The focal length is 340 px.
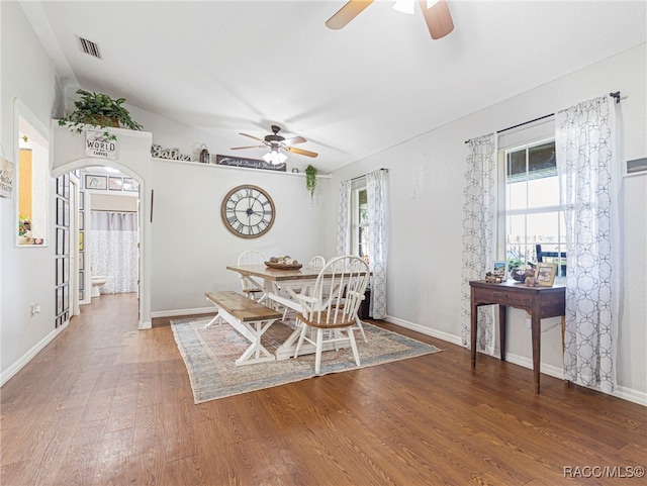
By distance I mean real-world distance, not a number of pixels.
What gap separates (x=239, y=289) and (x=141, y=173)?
2.35 metres

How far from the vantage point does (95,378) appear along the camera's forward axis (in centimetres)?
271

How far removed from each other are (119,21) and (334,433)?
391cm

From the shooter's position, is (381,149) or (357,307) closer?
(357,307)

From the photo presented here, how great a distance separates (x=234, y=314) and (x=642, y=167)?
333 cm

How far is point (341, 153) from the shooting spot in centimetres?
545

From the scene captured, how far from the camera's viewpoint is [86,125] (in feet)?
13.4

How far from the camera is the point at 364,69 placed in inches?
124

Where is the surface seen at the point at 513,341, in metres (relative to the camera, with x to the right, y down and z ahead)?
(1.77, 0.92, 3.14)

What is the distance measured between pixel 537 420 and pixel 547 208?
1.77 m

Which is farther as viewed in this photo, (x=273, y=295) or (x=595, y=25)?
(x=273, y=295)

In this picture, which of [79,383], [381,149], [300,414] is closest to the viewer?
[300,414]

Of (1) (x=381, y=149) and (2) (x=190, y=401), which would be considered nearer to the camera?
(2) (x=190, y=401)

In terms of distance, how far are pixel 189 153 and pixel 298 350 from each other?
3.91 meters

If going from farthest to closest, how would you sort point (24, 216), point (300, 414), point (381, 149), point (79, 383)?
point (381, 149)
point (24, 216)
point (79, 383)
point (300, 414)

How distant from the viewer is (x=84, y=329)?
167 inches

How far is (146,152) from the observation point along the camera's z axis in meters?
4.43

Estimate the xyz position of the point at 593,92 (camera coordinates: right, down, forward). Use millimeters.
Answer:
(2077, -1157, 2578)

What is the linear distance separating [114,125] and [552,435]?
5.28m

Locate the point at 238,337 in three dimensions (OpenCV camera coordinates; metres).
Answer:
(-0.98, 1.08, 3.83)

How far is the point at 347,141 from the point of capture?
4.95m

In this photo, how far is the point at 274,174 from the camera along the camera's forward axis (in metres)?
6.04

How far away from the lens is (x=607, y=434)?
75.1 inches
